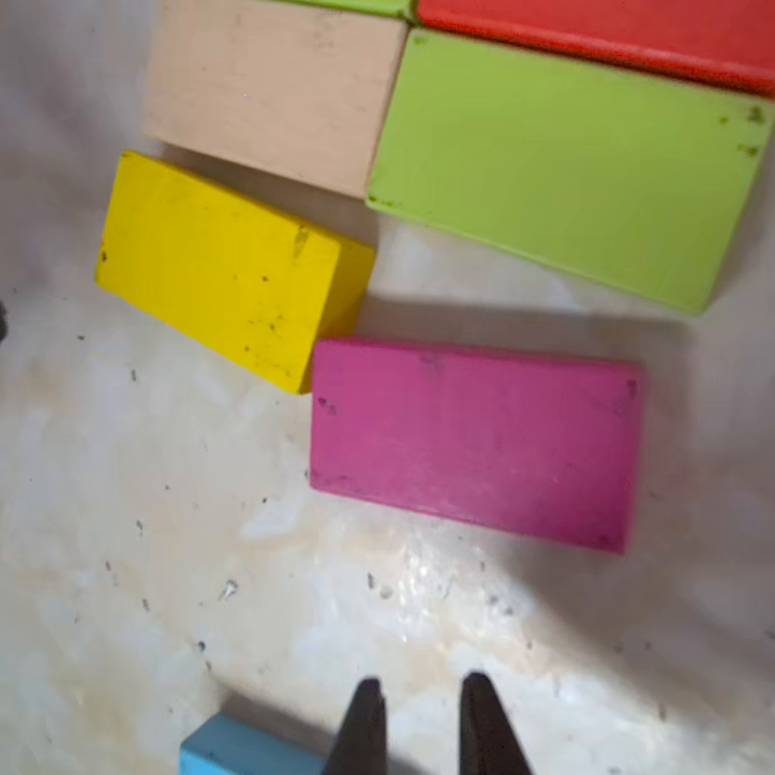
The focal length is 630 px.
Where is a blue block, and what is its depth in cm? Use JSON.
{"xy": [251, 774], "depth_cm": 14.0}
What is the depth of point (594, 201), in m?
0.10
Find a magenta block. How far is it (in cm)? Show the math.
Location: (486, 437)
Opposite edges: (313, 422), (637, 459)
Apparent size = √((637 − 313)² + (459 − 422)²) = 326 px
True size ≈ 6.0 cm
Depth = focal length × true size ÷ apparent size = 630 × 6.0 ÷ 326 = 11.6 cm
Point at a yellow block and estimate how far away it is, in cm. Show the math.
Location: (226, 267)
Opposite edges: (196, 339), (254, 201)
Apparent size = √((254 − 196)² + (339 − 201)²) = 150 px
True size ≈ 3.0 cm
Depth = focal length × true size ÷ apparent size = 630 × 3.0 ÷ 150 = 12.6 cm
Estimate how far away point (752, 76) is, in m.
0.09
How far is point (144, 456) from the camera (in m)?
0.16
